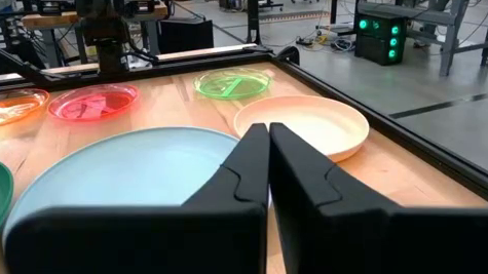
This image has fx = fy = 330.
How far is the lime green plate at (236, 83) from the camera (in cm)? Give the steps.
Physical span: about 15.4 cm
Opposite edges: (194, 83), (268, 83)
Span in pixels = 268 - 194 = 74 px
Depth = focal length * physical span / span in pixels = 330 * 15.4 / 74 = 68.7 cm
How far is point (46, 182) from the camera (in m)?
0.366
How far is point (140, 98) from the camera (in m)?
0.637
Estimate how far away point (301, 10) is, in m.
5.104
